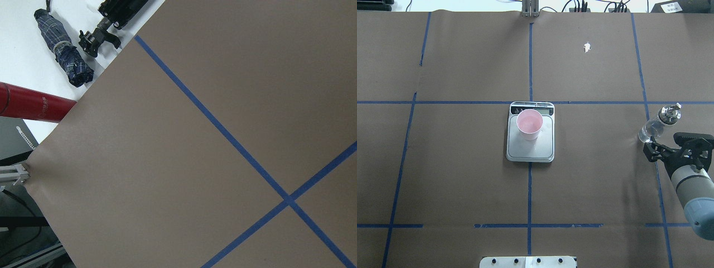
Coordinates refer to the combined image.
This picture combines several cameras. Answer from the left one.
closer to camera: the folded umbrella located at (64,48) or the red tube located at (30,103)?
the red tube
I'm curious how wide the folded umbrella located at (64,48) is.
~5.1 cm
